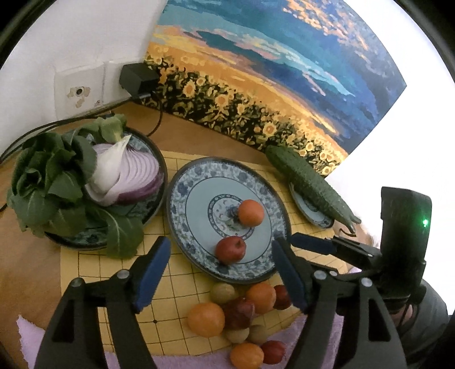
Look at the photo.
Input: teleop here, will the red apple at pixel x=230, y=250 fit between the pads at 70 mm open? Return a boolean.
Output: True
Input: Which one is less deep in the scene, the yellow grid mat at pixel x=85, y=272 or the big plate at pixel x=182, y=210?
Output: The yellow grid mat.
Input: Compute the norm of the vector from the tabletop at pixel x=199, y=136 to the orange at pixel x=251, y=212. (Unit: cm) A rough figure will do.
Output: 18 cm.
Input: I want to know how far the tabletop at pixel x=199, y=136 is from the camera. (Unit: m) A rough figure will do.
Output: 0.30 m.
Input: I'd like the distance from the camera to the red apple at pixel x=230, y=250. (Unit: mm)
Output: 164 mm.
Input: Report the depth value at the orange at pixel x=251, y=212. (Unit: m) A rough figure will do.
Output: 0.20 m.
